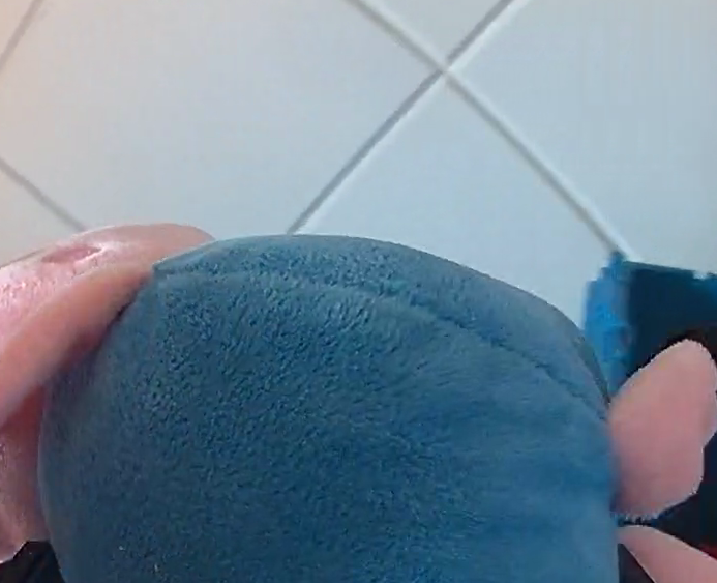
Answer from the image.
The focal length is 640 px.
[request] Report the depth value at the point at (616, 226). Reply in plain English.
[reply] Relative to the camera, the point at (616, 226) sits at a depth of 69.0cm.
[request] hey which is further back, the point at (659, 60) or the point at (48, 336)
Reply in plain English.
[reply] Between the point at (659, 60) and the point at (48, 336), the greater distance from the camera belongs to the point at (659, 60).
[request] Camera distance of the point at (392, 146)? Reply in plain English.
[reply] The photo places the point at (392, 146) at a depth of 67.6cm.
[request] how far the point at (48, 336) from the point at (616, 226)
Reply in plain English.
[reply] A string stretched from the point at (48, 336) to the point at (616, 226) would measure 69.5cm.
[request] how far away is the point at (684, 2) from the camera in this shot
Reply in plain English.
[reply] The z-distance from the camera to the point at (684, 2) is 57.9cm.
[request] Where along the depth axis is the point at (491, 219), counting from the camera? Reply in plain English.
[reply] The photo places the point at (491, 219) at a depth of 70.0cm.
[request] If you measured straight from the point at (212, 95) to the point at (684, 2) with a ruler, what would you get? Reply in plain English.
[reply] The estimated distance from the point at (684, 2) to the point at (212, 95) is 52.7cm.
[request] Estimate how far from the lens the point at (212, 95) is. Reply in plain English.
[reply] From the viewpoint of this photo, the point at (212, 95) is 66.4cm away.
